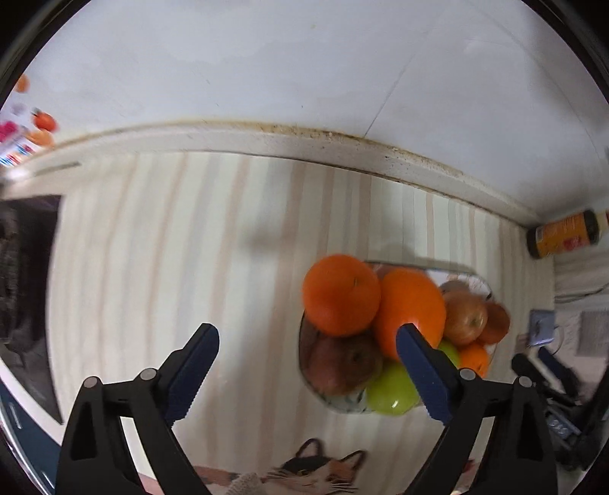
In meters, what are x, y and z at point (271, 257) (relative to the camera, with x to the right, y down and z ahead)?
(-0.036, -0.001, 0.238)

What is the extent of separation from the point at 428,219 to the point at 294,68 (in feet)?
0.77

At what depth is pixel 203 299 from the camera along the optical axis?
8.72 inches

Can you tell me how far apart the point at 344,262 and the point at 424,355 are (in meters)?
0.10

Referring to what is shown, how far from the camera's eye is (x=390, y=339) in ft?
0.57

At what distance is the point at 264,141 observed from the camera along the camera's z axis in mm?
228

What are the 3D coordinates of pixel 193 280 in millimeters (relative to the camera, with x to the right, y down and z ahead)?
(-118, 22, 223)

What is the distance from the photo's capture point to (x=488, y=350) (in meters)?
0.23

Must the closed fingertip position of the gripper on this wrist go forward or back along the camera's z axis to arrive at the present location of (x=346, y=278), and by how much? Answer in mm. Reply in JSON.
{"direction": "forward", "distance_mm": 31}

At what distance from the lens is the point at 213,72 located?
14.1 centimetres

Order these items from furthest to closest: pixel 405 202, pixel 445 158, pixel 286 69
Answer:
pixel 405 202 > pixel 445 158 > pixel 286 69

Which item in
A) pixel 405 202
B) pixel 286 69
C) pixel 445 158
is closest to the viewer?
pixel 286 69

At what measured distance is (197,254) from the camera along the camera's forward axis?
0.747ft

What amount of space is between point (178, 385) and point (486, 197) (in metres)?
0.39

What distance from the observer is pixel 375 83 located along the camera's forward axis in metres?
0.15

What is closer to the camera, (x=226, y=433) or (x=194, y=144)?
(x=226, y=433)

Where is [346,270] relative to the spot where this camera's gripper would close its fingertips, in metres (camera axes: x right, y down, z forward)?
(0.029, -0.026, 0.034)

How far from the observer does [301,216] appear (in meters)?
0.25

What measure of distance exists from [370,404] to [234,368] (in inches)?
5.52

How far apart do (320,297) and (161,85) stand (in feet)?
0.80

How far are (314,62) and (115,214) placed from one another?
278 millimetres

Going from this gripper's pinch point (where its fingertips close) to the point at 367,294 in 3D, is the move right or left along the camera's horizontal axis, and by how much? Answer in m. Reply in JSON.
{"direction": "right", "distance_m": 0.045}

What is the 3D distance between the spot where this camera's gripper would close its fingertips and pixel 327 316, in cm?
3.4

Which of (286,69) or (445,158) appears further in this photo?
(445,158)

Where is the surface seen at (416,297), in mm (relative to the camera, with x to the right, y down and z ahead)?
(88, 31, 170)

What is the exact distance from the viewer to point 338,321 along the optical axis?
16.0 centimetres
